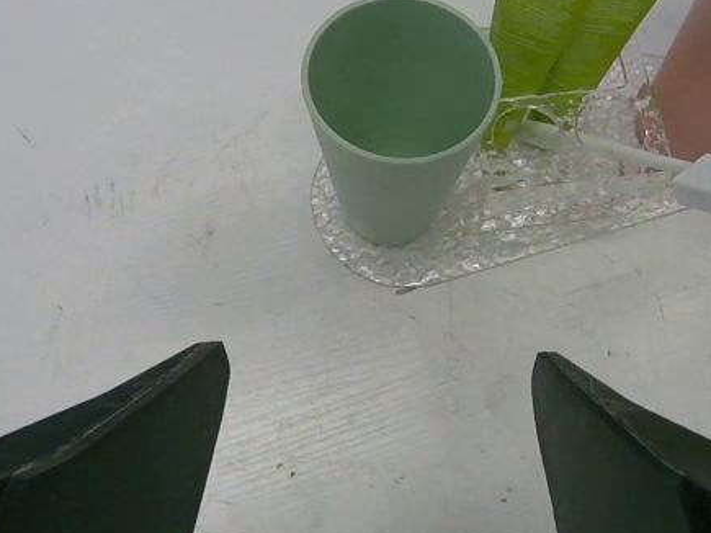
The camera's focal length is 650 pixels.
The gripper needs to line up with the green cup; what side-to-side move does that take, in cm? right: 0.2 cm
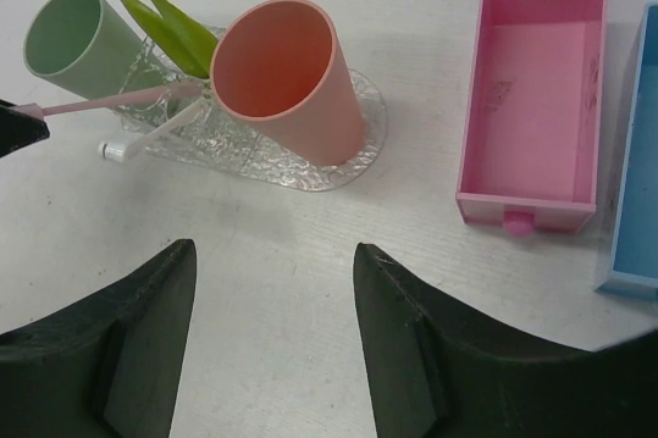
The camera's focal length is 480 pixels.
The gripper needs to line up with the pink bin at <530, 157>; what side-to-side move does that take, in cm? right: 18.3 cm
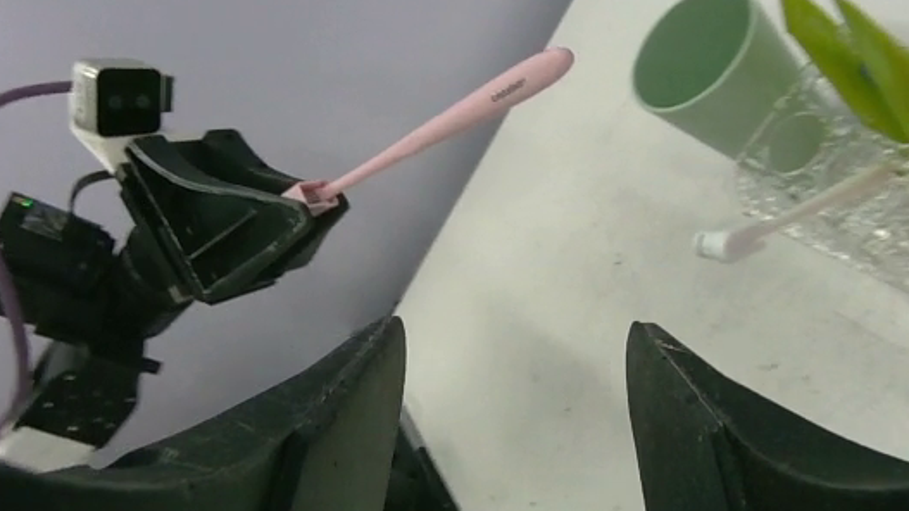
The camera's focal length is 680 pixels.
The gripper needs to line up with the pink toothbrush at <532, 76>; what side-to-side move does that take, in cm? right: 0.6 cm
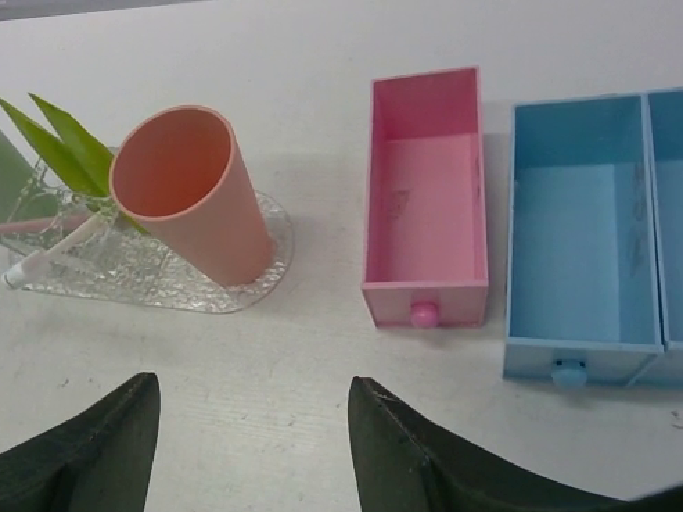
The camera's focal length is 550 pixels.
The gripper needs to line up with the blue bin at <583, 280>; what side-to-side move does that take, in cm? right: 22.0 cm
